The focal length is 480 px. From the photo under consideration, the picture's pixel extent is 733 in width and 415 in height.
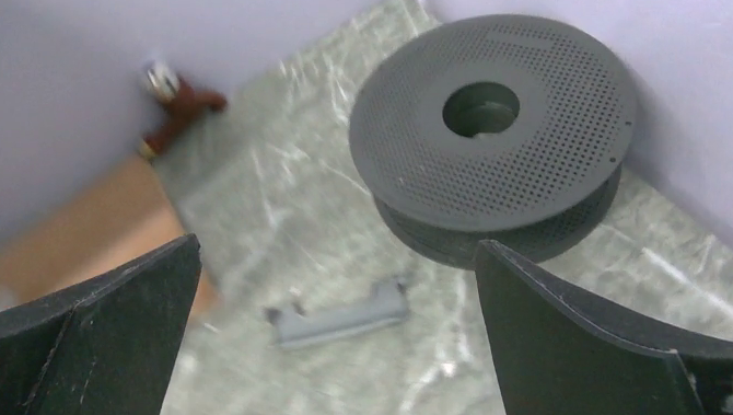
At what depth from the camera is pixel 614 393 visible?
73 millimetres

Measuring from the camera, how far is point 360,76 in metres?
0.494

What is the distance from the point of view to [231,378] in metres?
0.362

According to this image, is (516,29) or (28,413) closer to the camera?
(28,413)

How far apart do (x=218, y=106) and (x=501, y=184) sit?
34.6 cm

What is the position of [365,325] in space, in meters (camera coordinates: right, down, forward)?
(-0.001, 0.086, 0.351)

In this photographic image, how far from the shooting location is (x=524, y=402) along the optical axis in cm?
10.9

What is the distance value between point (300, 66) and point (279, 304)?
0.280 meters

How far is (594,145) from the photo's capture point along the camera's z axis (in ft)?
0.998

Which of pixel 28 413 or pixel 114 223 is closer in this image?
pixel 28 413

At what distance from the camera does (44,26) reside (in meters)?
0.409

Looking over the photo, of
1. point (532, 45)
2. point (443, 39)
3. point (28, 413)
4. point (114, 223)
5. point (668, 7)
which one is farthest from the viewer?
point (114, 223)

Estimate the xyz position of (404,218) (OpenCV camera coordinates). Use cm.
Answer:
(3.0, 0.8, 37.9)

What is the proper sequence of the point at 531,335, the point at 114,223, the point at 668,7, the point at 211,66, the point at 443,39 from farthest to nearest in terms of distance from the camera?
the point at 211,66
the point at 114,223
the point at 443,39
the point at 668,7
the point at 531,335

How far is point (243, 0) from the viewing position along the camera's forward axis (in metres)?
0.479

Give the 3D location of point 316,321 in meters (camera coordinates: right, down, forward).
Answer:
(-0.038, 0.086, 0.363)

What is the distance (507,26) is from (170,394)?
1.290 feet

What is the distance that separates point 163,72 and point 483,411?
0.425 metres

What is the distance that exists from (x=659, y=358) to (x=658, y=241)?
31.2 centimetres

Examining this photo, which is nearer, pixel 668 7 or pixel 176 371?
pixel 668 7

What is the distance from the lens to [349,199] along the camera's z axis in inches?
16.39

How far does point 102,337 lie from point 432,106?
30.1 cm

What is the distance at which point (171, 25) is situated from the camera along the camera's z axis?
1.514ft
